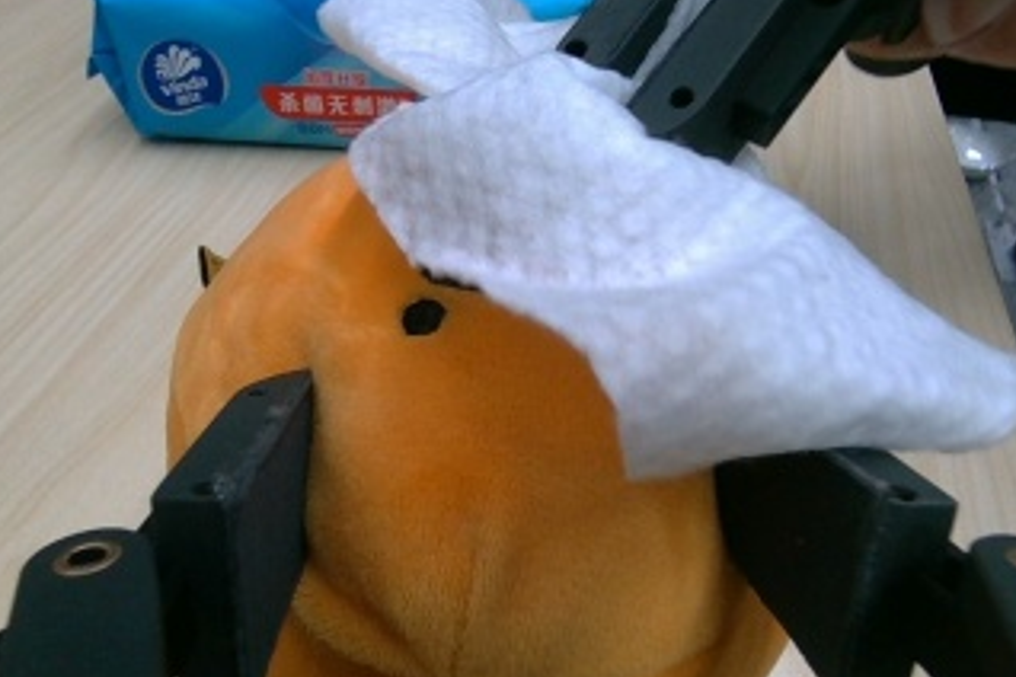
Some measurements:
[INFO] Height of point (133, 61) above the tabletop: 3.8 centimeters.
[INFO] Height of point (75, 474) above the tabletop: 0.0 centimeters.
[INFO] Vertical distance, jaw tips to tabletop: 7.2 centimeters.
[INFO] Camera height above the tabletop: 16.4 centimeters.
